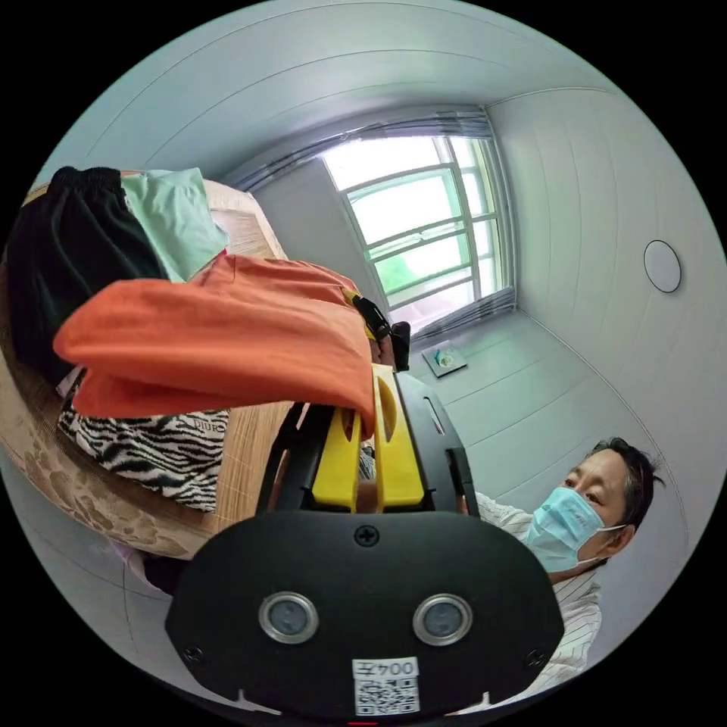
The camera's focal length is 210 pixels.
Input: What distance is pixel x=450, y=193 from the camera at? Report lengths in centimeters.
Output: I'd estimate 194.8 cm.
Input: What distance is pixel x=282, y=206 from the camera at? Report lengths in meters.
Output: About 1.750 m from the camera.
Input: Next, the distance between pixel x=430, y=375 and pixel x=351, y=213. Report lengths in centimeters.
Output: About 220.2 cm apart.
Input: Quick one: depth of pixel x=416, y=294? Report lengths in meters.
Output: 2.760 m, roughly.
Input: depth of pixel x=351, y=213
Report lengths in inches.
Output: 77.0 in.
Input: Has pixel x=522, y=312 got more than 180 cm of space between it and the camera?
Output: yes
